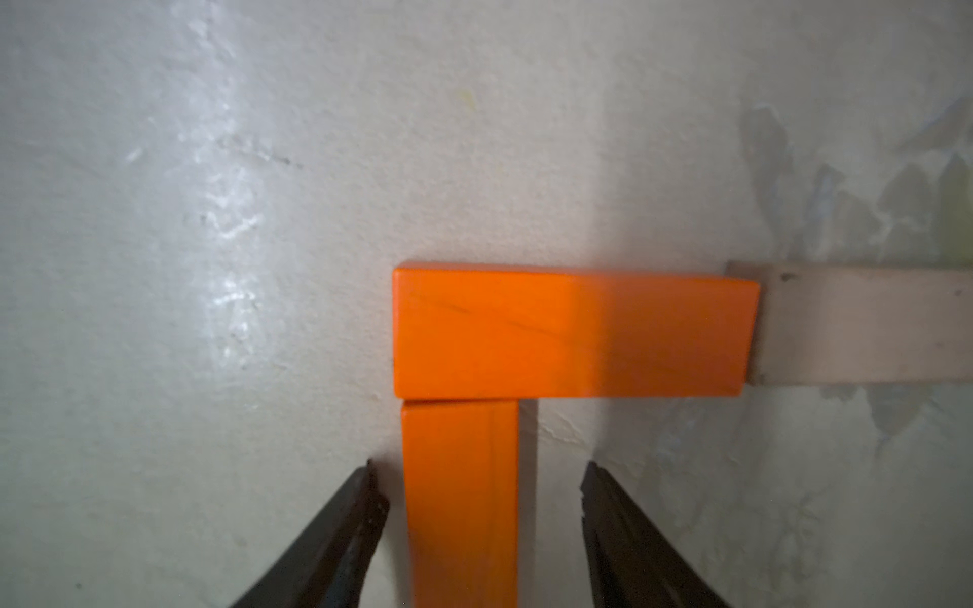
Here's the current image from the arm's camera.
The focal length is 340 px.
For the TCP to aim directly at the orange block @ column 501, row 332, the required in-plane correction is 0 inches right and 2 inches up.
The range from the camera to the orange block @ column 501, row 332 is 3 inches.
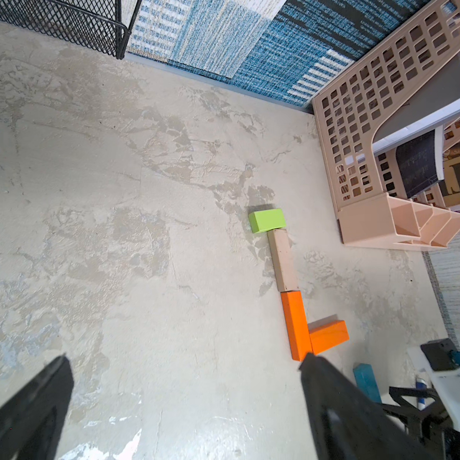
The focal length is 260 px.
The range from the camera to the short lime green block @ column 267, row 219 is 16 inches.
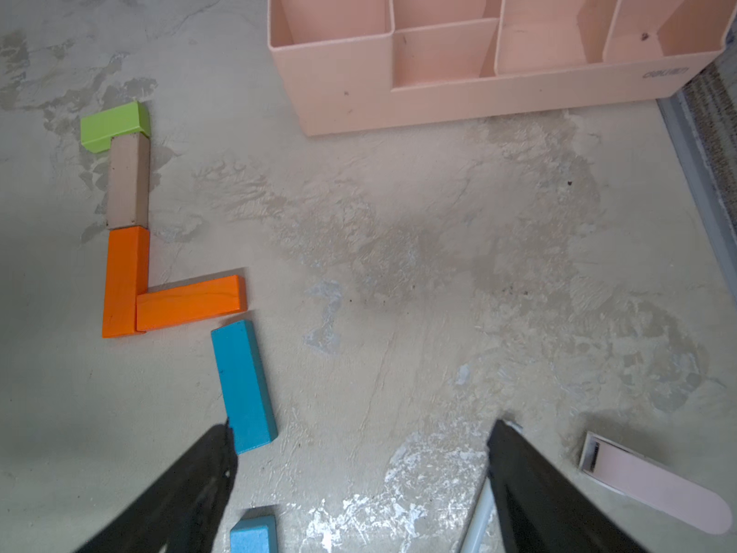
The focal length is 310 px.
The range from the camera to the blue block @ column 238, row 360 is 10 inches.
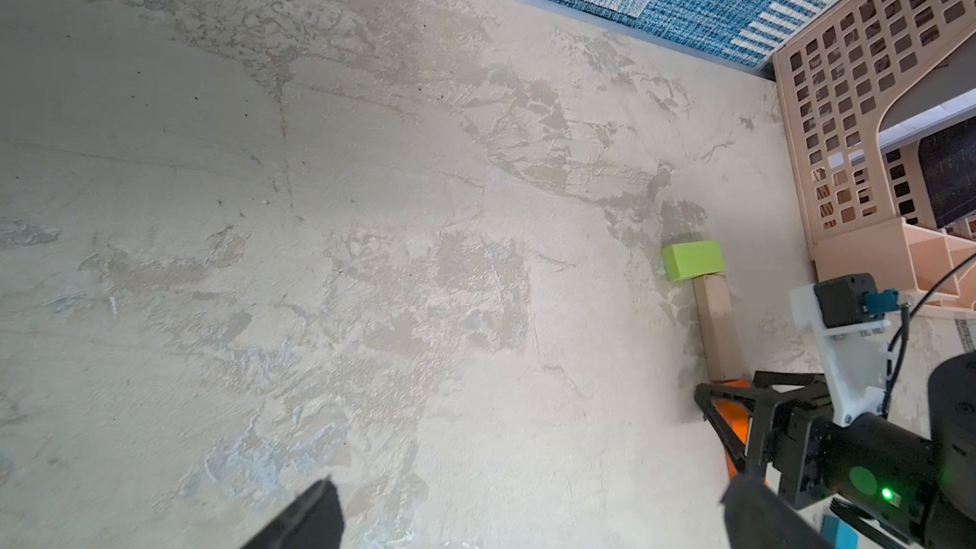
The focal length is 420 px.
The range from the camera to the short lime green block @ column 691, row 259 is 15 inches.
